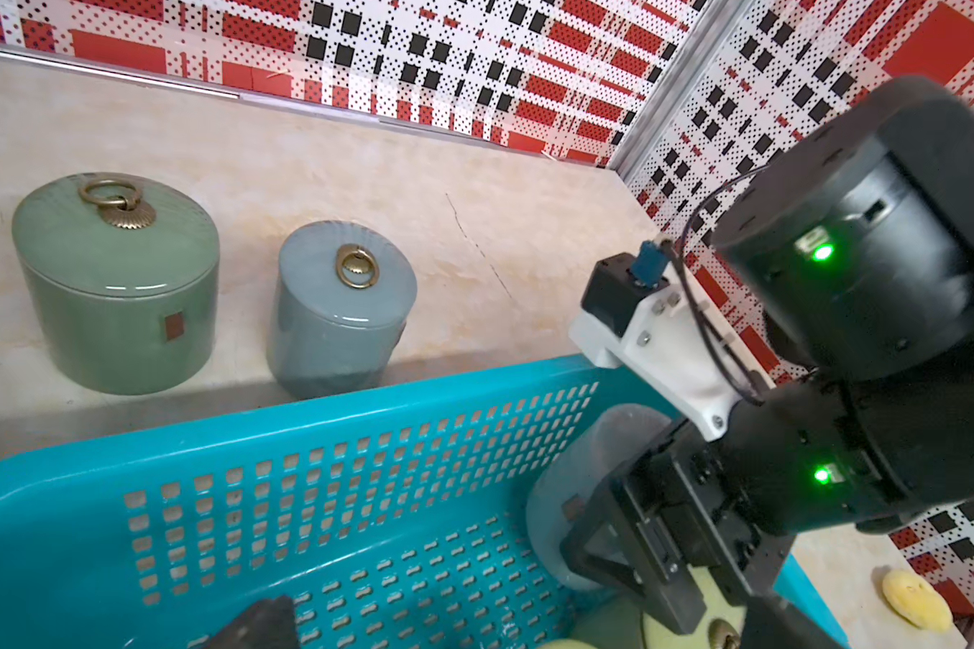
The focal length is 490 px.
which way must the turquoise basket at (65,461) travel sideways to end up centred in the photo? -> Right.
Which way must the pale grey-blue tea canister at (565,475) move to reach the turquoise basket at (65,461), left or right? -> Left.
Left or right: which way does the pale grey-blue tea canister at (565,475) travel to reach the green canister at (118,281) in this shot? -> Left.
